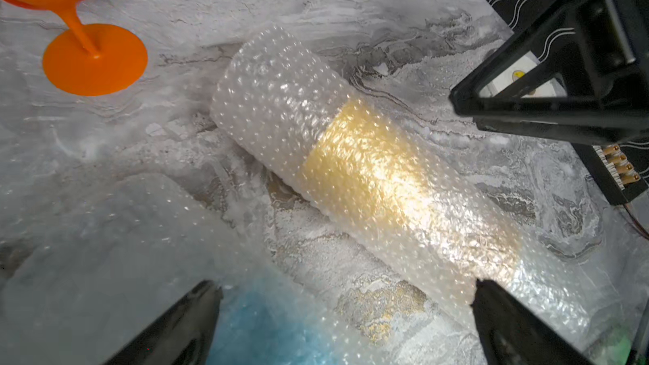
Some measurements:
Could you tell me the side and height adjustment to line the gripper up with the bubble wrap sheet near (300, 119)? Left 3.7 centimetres; up 1.7 centimetres.
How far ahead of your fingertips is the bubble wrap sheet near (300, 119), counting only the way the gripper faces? 12.3 centimetres.
